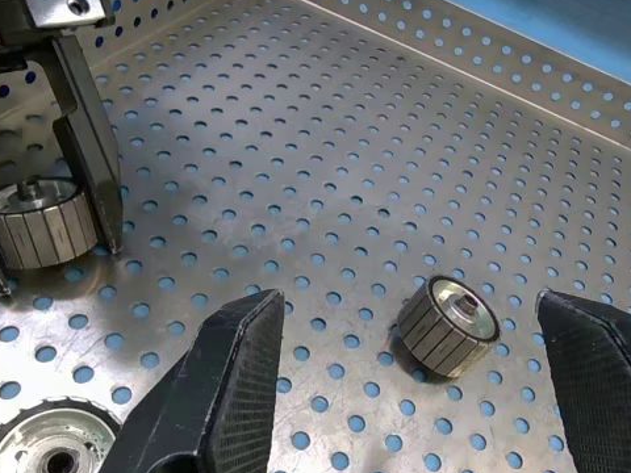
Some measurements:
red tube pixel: Not in the image
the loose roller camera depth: 7.4 inches
